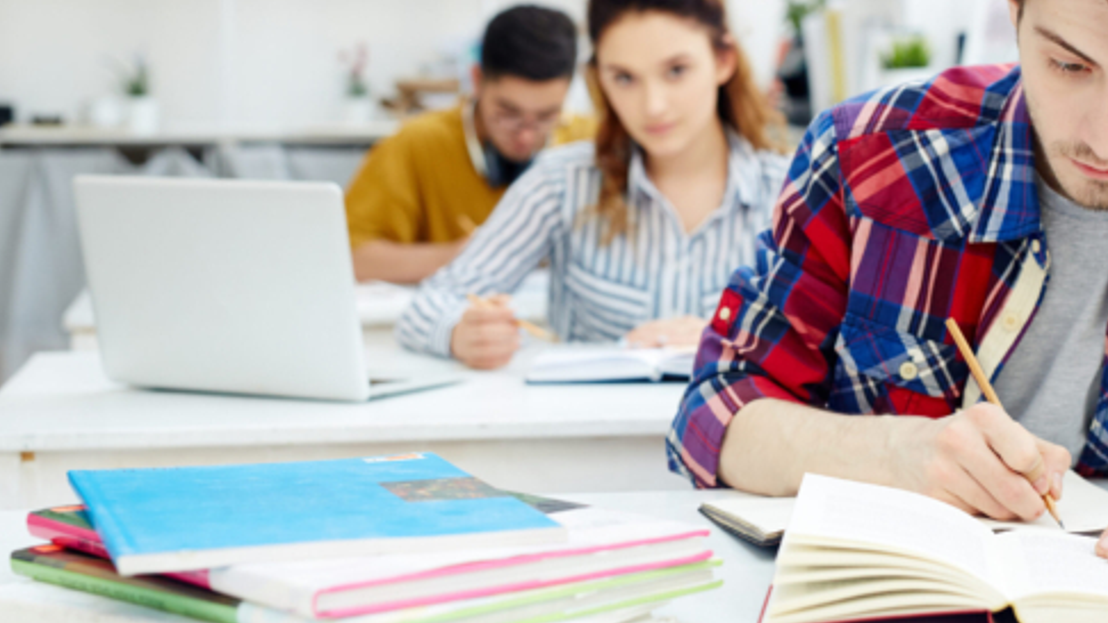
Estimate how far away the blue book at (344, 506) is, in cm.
79.2
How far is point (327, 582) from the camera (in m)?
0.770
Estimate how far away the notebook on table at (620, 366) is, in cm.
184.3
